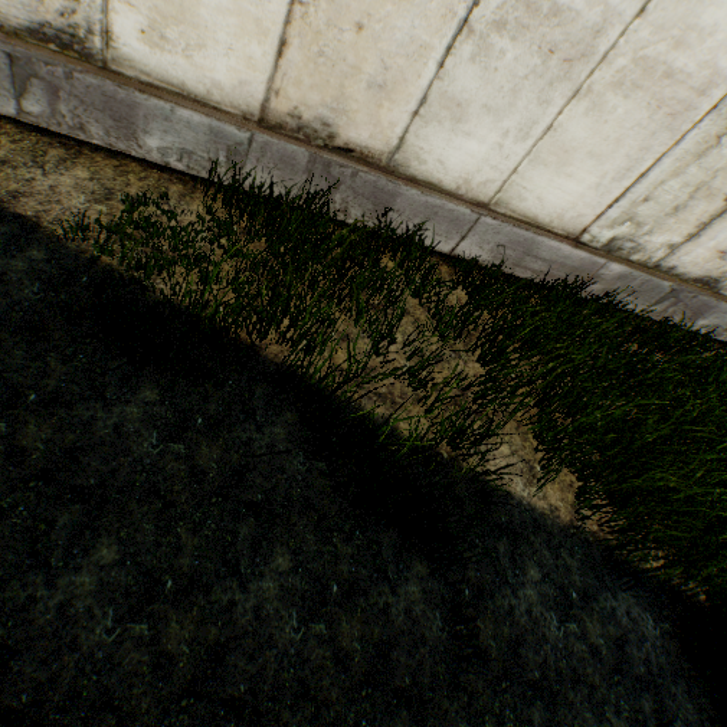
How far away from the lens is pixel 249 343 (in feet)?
12.2

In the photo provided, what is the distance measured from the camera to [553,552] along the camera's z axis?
12.8 ft

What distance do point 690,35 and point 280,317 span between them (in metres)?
3.96

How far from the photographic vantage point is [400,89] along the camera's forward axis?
3679mm

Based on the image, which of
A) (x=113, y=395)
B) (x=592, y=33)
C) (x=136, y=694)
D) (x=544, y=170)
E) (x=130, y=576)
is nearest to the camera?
(x=136, y=694)

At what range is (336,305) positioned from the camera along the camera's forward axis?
428 centimetres

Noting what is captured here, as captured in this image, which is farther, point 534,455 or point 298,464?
point 534,455

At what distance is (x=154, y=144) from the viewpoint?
12.9ft

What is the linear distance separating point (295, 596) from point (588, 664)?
2.24 meters

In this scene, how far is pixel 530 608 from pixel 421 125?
13.1 feet

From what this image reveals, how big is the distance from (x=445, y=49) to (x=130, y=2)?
7.67 feet

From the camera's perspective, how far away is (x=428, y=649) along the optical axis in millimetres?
3107

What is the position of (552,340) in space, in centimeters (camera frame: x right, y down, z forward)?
(196, -26, 481)

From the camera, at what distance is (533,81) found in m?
3.67

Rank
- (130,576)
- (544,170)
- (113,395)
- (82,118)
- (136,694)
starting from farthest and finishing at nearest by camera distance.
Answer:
(544,170) > (82,118) > (113,395) > (130,576) > (136,694)

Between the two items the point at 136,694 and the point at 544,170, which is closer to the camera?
the point at 136,694

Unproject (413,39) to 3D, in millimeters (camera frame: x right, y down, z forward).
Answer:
(387, -2503, 3361)

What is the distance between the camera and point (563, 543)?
13.1ft

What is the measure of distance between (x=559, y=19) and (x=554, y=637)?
457cm

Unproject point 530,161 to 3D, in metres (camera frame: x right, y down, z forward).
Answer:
(1.60, -1.96, 4.31)

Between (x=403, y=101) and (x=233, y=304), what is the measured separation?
88.2 inches

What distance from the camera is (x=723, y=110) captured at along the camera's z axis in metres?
3.96

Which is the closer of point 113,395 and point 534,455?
point 113,395
